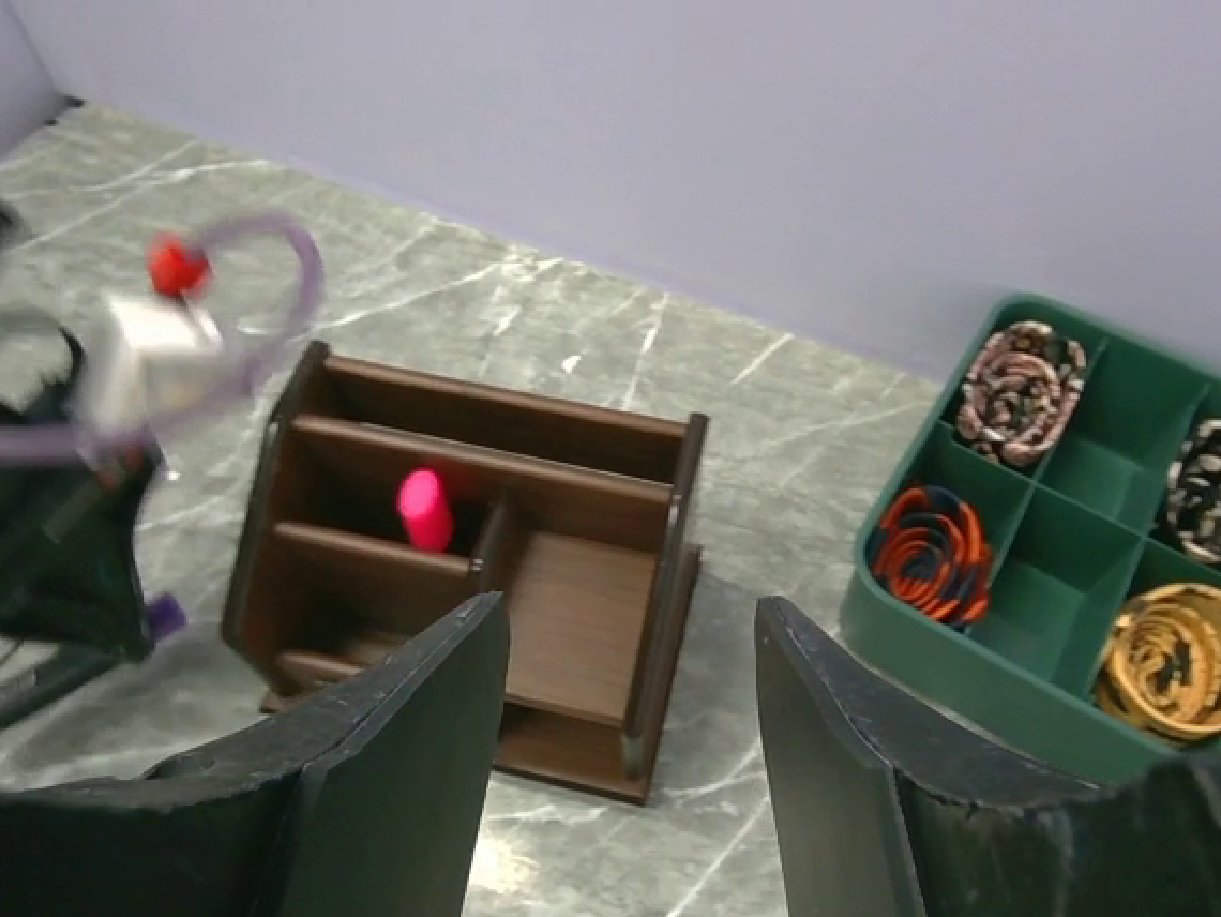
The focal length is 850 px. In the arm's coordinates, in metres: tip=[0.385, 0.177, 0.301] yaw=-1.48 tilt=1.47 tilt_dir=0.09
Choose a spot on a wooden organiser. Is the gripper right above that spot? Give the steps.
Wooden organiser: at (570, 493)
Spot straight below the gripper: (637, 897)
Gap right in the image ≈ -0.031 m
Gap up in the image ≈ 0.138 m
Image right, in the arm's axes = (cos(yaw), sin(yaw)) = (cos(-1.48), sin(-1.48)) = (0.091, -0.996)
Image up, in the arm's axes = (-sin(yaw), cos(yaw)) = (0.996, 0.091)
Move = gap right * image right + gap up * image up = -0.031 * (0.091, -0.996) + 0.138 * (0.996, 0.091) = (0.135, 0.043) m
New position = tip + move = (0.385, 0.177) + (0.135, 0.043) = (0.520, 0.220) m
Distance to move = sqrt(0.135^2 + 0.043^2) = 0.142 m
Lined up (within 0.02 m)? 0.142 >= 0.02, so no
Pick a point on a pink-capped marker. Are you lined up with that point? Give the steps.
Pink-capped marker: at (423, 508)
Spot straight below the gripper: (637, 897)
Gap right in the image ≈ -0.093 m
Gap up in the image ≈ 0.131 m
Image right, in the arm's axes = (cos(yaw), sin(yaw)) = (cos(-1.48), sin(-1.48)) = (0.091, -0.996)
Image up, in the arm's axes = (-sin(yaw), cos(yaw)) = (0.996, 0.091)
Move = gap right * image right + gap up * image up = -0.093 * (0.091, -0.996) + 0.131 * (0.996, 0.091) = (0.122, 0.105) m
New position = tip + move = (0.385, 0.177) + (0.122, 0.105) = (0.507, 0.282) m
Distance to move = sqrt(0.122^2 + 0.105^2) = 0.161 m
Lined up (within 0.02 m)? 0.161 >= 0.02, so no
